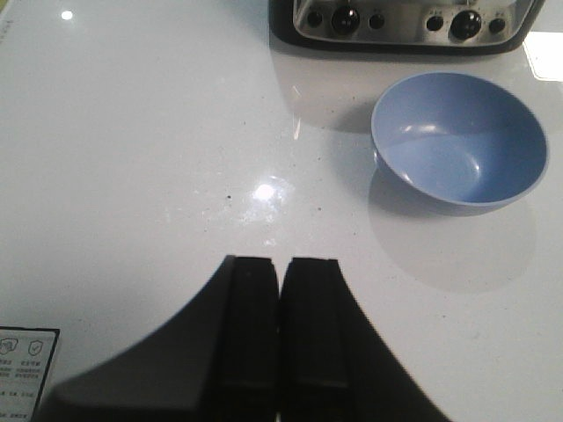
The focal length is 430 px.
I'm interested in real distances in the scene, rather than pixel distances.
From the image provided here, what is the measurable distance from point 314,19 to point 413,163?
173mm

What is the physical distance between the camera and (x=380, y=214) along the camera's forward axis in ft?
1.196

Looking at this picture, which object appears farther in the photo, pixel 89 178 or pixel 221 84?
pixel 221 84

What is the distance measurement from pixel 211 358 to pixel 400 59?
0.449 m

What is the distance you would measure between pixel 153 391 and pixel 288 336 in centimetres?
2.9

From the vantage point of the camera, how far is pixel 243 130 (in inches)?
16.25

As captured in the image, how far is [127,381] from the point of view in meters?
0.065

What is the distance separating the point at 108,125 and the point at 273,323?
0.380 metres

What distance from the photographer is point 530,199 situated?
0.373 m

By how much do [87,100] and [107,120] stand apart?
36 mm

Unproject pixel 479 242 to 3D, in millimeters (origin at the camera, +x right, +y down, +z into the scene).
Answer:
(160, 41, 351)

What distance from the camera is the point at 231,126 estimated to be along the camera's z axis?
415 millimetres

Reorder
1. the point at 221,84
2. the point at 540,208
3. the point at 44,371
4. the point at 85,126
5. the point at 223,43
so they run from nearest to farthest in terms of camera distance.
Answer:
the point at 44,371 → the point at 540,208 → the point at 85,126 → the point at 221,84 → the point at 223,43

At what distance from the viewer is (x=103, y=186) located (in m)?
0.380

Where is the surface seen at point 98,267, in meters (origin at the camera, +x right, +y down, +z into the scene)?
(-0.144, 0.060, 0.340)

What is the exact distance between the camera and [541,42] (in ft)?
1.567

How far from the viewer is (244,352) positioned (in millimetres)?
79

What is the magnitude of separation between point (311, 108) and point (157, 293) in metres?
0.225

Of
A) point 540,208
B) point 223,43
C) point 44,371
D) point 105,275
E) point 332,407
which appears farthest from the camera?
point 223,43

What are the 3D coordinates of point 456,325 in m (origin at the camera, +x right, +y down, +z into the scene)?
(0.126, 0.097, 0.315)

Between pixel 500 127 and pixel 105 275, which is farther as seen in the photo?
pixel 500 127

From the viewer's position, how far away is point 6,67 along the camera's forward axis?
0.459 m

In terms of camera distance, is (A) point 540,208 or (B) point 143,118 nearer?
(A) point 540,208
